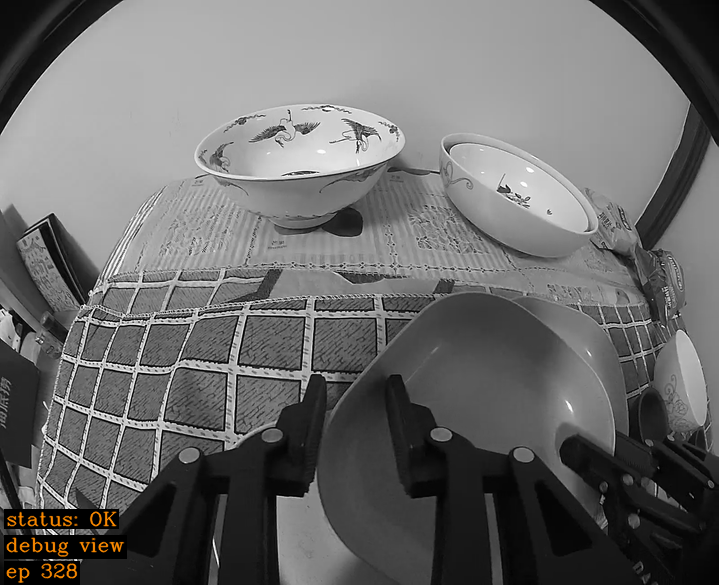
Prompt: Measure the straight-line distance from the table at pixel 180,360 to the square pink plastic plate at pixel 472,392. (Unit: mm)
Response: 170mm

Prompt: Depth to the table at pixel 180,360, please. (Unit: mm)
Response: 146mm

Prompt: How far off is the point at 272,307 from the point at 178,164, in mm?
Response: 285mm

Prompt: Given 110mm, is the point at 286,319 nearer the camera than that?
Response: No

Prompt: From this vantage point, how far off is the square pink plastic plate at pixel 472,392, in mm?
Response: 130mm

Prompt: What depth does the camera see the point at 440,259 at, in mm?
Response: 230mm

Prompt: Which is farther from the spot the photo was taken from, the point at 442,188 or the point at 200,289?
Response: The point at 442,188

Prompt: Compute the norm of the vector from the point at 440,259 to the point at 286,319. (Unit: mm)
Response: 142mm

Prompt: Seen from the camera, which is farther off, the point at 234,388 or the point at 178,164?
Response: The point at 178,164

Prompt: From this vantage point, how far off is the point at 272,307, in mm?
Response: 172mm

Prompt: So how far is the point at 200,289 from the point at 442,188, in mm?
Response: 288mm

